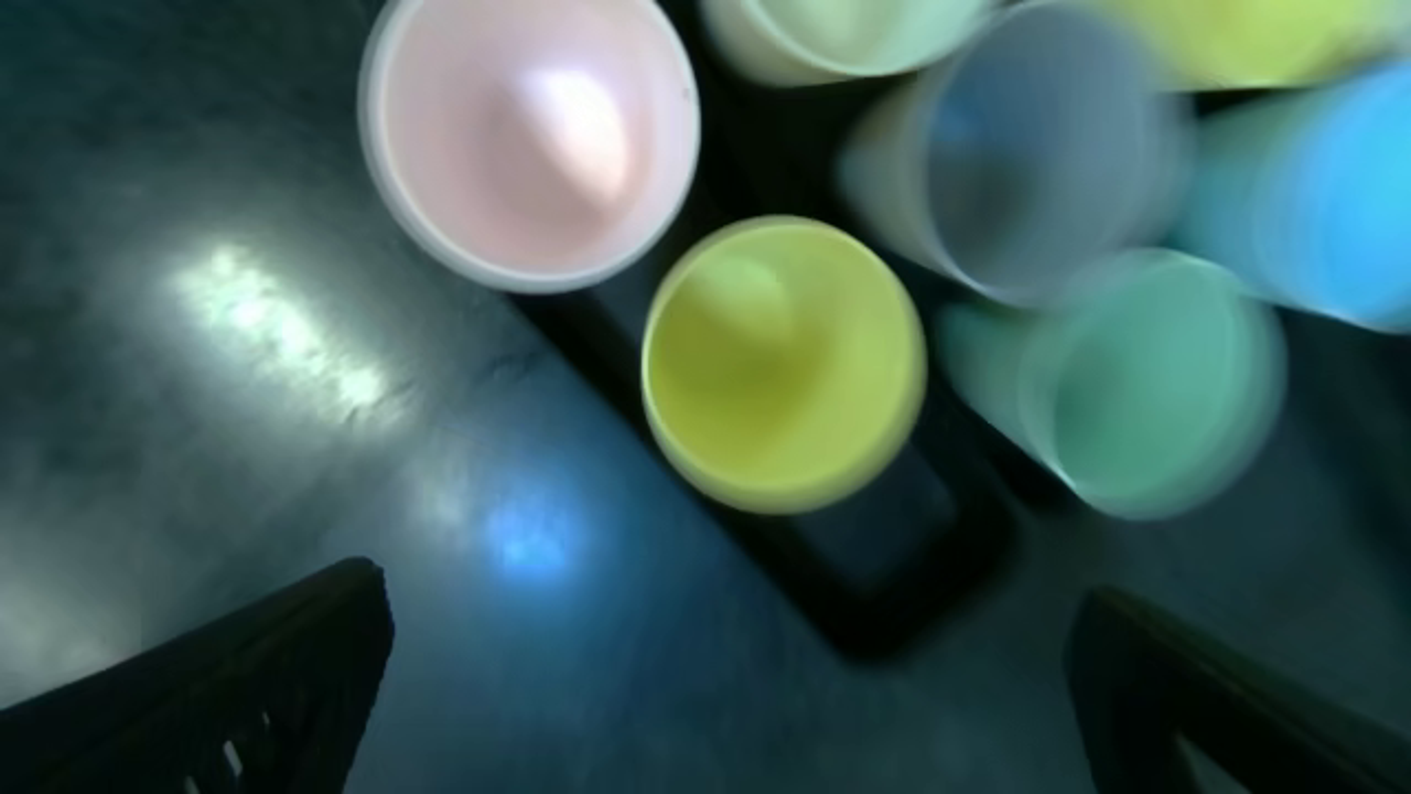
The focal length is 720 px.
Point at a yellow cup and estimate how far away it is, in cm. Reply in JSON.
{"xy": [741, 428], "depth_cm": 20.7}
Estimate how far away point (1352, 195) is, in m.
0.213
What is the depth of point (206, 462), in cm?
24.4
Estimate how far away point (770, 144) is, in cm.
24.3
